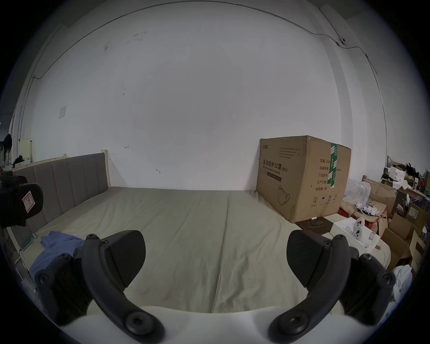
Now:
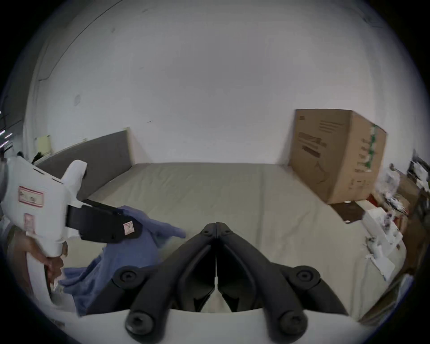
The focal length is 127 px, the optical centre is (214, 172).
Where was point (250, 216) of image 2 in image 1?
[213, 236]
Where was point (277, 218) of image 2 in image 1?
[239, 238]
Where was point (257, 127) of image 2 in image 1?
[224, 157]
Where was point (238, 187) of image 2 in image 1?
[204, 212]
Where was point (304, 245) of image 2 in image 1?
[265, 260]
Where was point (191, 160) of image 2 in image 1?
[163, 186]
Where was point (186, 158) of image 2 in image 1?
[159, 184]
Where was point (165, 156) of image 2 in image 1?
[139, 181]
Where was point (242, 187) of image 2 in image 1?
[208, 211]
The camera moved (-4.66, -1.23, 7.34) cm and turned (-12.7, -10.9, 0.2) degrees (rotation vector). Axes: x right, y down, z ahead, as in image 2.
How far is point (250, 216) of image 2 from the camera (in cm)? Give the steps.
In image 1: (213, 236)
Lens distortion: too large to triangulate
Depth by eye ≈ 48.5 cm
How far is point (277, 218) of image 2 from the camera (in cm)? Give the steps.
In image 1: (239, 238)
Lens distortion: too large to triangulate
Depth by eye ≈ 45.6 cm
